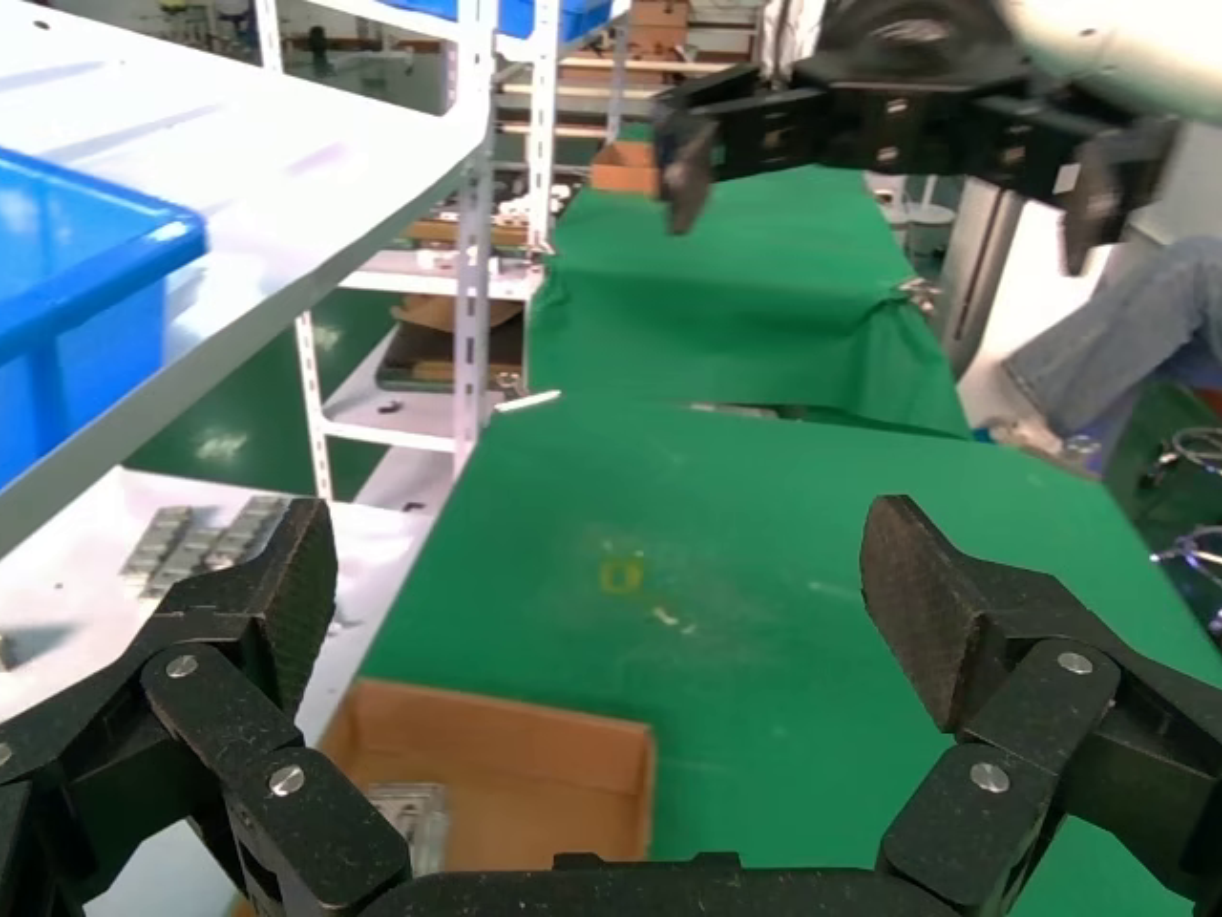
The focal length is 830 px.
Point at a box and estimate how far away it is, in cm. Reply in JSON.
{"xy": [545, 768], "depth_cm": 51.3}
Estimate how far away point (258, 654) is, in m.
0.119
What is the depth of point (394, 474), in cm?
209.0
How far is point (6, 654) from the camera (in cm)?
72.3
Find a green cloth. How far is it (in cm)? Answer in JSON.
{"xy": [741, 314], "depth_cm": 137.7}
